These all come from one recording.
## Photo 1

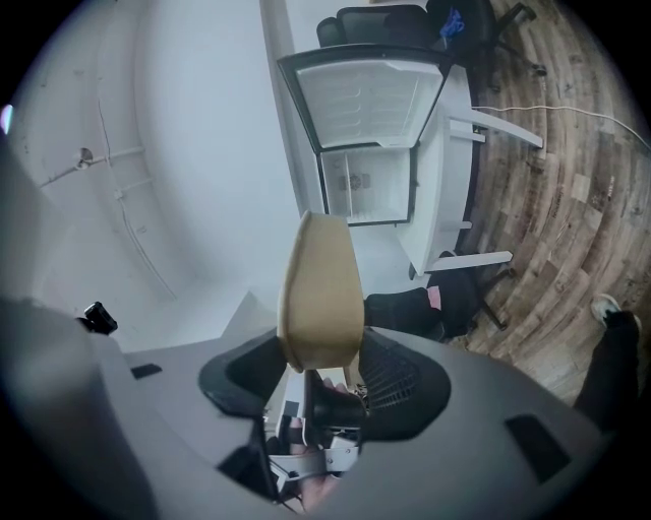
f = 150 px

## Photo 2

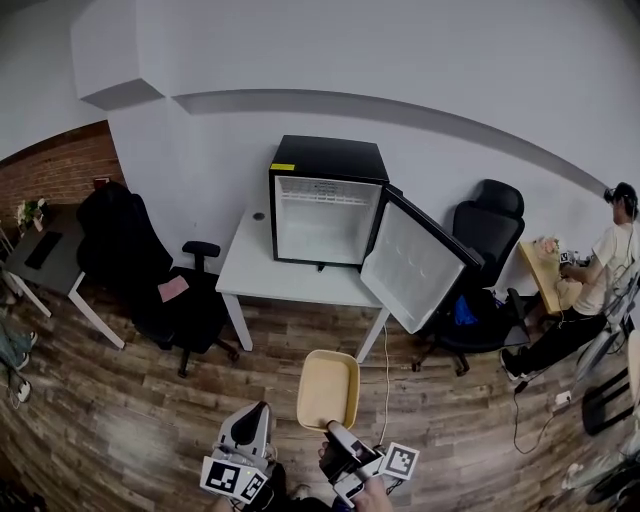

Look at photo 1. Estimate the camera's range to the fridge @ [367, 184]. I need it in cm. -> I'd estimate 88.8 centimetres.
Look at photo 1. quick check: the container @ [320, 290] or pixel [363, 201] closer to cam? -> It's the container @ [320, 290].
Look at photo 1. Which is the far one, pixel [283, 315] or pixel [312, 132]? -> I'd go with pixel [312, 132].
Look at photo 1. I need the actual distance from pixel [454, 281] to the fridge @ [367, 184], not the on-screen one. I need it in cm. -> ~86.7 centimetres
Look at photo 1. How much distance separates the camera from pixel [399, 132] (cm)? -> Close to 47.0 centimetres.
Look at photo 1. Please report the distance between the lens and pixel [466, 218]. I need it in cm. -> The depth is 106.5 centimetres.
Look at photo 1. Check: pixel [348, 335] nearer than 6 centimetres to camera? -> no
